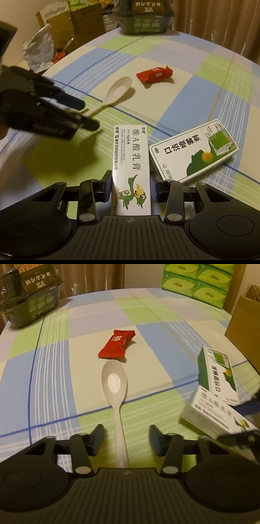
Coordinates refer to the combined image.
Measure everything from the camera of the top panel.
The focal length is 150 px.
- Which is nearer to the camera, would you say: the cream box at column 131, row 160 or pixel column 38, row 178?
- the cream box at column 131, row 160
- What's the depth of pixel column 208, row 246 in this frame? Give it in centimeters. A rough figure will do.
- ~3 cm
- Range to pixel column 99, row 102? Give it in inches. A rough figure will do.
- ~10 in
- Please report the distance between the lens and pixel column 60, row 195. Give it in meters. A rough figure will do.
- ~0.07 m
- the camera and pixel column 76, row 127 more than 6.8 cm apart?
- yes
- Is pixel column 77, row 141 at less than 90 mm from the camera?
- no
